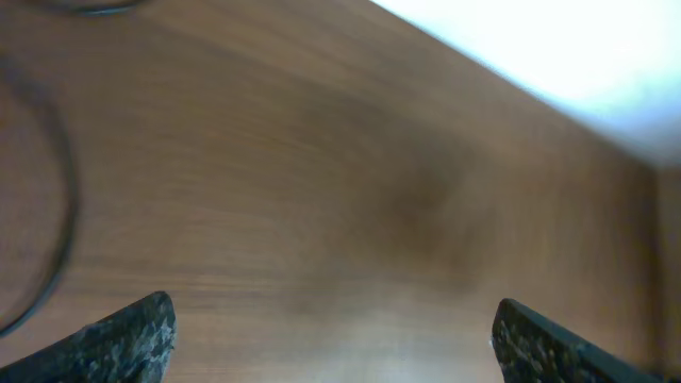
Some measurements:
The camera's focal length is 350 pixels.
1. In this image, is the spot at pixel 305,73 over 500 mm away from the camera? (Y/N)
N
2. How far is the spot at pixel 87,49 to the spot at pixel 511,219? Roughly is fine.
611 mm
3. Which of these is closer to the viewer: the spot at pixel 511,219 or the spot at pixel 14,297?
The spot at pixel 14,297
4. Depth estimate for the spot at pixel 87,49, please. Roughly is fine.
302 mm
